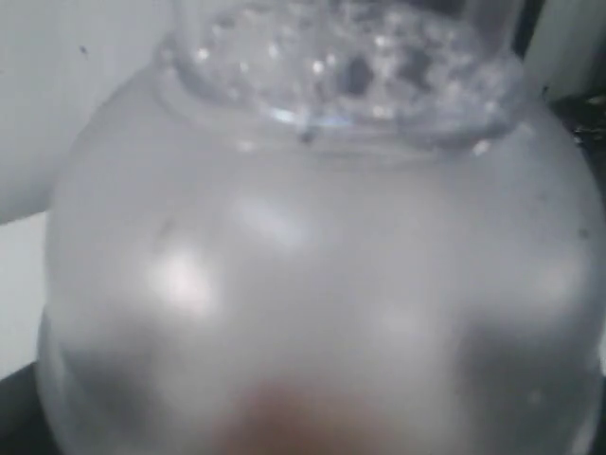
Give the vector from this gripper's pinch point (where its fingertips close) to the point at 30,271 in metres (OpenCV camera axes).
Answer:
(-0.284, 0.036, 0.372)

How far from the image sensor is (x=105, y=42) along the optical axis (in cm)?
58.1

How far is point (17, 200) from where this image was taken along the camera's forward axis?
0.608 meters

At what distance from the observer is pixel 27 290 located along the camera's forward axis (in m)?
0.471

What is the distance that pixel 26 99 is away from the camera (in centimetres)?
55.6

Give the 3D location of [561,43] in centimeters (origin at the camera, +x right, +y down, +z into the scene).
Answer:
(123.7, -77.8, 223.9)

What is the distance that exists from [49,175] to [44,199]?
3.5cm

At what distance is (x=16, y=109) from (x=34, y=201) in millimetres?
129

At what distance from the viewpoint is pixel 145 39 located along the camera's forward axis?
61.1cm

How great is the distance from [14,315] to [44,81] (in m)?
0.277

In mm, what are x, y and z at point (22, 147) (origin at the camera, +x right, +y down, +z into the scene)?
(-344, -73, 580)

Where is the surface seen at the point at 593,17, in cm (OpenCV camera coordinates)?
(142.9, -92.7, 230.4)

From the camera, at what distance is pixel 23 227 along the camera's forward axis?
54.6 centimetres

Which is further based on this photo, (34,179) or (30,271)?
(34,179)

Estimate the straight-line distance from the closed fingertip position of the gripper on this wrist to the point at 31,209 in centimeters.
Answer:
62.3

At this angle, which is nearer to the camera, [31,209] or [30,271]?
[30,271]

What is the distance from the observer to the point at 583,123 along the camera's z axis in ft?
7.956

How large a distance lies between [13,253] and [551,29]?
2.308m

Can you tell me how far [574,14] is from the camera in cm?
217.1

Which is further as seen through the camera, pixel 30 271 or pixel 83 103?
pixel 83 103

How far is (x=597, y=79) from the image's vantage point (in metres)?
2.751

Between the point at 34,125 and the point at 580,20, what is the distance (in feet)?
8.128

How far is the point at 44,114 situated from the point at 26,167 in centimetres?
7.3
